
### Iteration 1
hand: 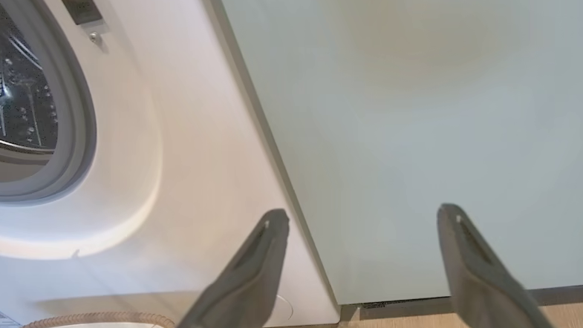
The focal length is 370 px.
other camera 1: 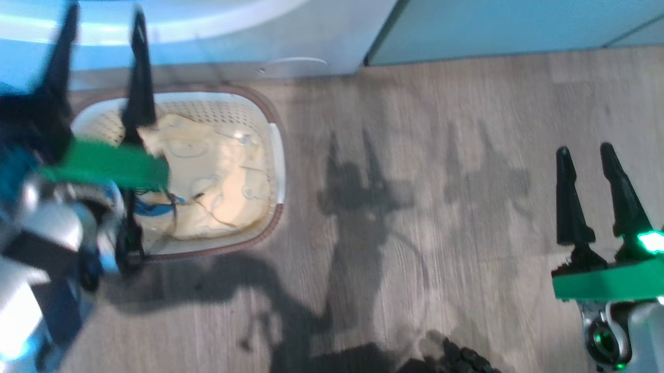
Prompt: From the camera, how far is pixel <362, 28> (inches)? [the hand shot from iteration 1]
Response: around 9.6 inches

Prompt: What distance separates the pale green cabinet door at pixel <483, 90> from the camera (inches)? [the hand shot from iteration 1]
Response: around 10.0 inches


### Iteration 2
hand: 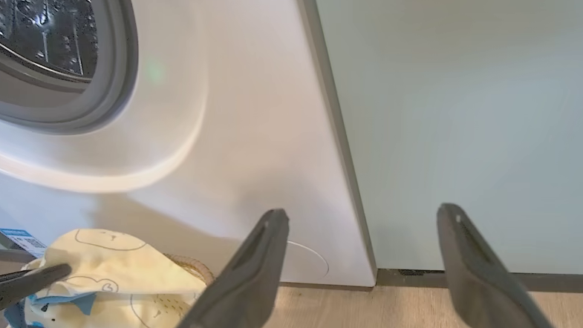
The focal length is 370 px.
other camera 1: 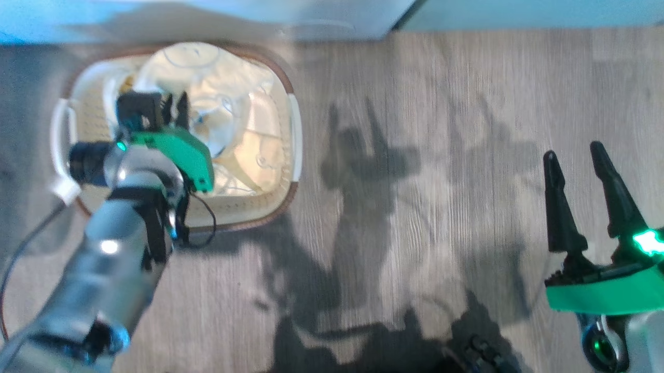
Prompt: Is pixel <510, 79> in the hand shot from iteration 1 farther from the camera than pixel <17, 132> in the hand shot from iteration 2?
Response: nope

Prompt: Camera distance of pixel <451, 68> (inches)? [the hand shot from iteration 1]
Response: around 9.8 inches

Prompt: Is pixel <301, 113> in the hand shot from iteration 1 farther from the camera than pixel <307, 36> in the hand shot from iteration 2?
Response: yep

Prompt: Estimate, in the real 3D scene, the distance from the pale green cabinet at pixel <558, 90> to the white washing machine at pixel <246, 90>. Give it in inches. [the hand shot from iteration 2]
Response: around 9.2 inches

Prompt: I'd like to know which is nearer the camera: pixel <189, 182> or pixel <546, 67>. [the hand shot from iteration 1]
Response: pixel <546, 67>

